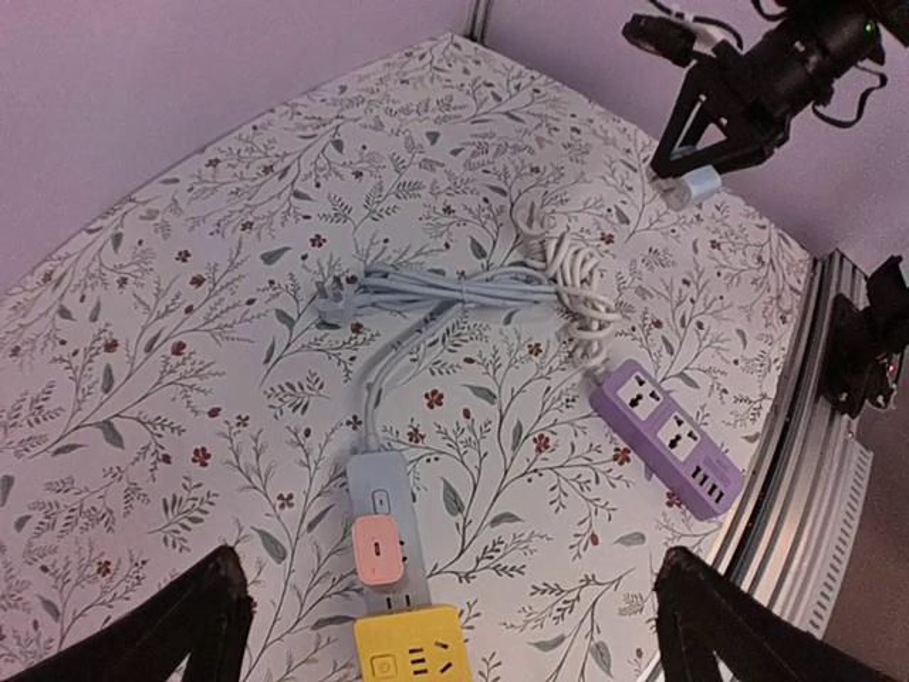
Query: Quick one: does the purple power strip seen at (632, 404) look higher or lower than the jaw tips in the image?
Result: higher
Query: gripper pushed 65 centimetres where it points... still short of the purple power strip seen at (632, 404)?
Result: no
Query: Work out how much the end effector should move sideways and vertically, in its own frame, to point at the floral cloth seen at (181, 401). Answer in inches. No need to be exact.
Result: 9 inches to the left, 5 inches down
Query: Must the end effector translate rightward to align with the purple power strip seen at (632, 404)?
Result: yes
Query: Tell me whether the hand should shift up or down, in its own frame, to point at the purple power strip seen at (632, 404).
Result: down
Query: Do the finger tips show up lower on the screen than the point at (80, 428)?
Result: yes
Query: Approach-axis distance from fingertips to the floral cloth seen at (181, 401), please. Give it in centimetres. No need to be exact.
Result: around 24 centimetres
